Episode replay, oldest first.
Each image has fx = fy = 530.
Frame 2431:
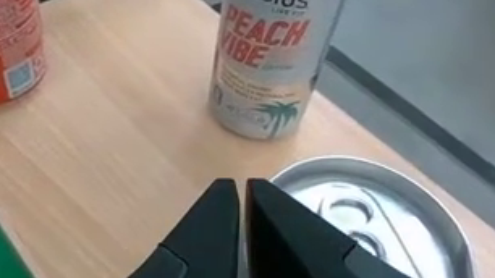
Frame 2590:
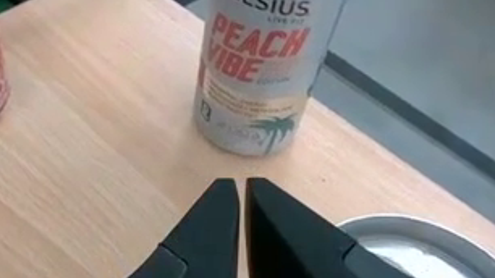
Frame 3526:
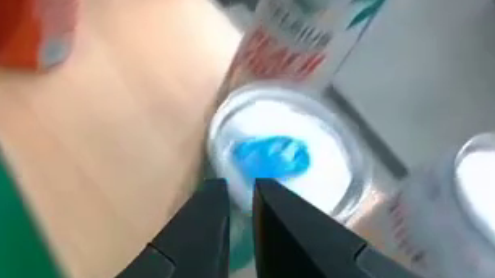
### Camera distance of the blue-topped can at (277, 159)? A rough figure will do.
159 mm

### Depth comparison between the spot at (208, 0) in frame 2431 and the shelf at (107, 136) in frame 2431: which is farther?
the spot at (208, 0) in frame 2431

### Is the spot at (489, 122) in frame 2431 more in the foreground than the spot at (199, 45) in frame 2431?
no

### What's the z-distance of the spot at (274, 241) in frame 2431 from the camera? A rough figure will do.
83 mm

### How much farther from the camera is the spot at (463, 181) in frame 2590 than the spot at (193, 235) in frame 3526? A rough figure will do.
1514 mm

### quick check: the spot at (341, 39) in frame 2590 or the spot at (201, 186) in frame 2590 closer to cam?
the spot at (201, 186) in frame 2590

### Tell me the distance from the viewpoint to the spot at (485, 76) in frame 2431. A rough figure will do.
1946 mm

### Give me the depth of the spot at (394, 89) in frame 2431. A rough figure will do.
1840 mm

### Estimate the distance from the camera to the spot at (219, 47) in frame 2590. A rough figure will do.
224 mm

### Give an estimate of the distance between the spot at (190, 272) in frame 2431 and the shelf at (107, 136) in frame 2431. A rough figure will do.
231 mm

